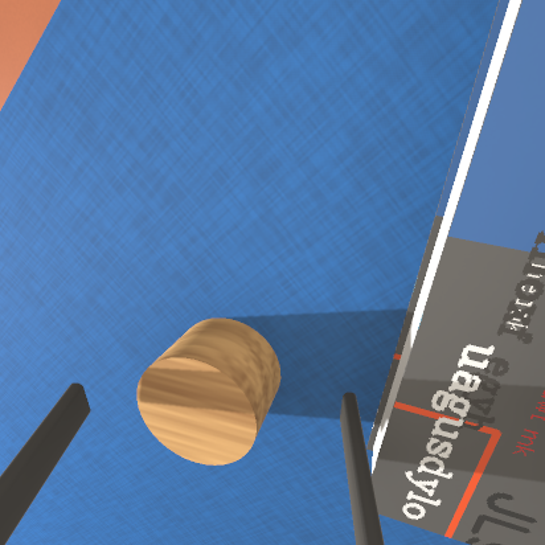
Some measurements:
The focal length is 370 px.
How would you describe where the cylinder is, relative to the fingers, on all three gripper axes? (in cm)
left: 0.0 / up: 0.6 / back: 0.2
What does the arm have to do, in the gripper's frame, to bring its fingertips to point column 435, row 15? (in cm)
right: 5.5 / up: 9.8 / forward: 2.2
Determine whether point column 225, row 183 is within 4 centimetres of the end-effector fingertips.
No.
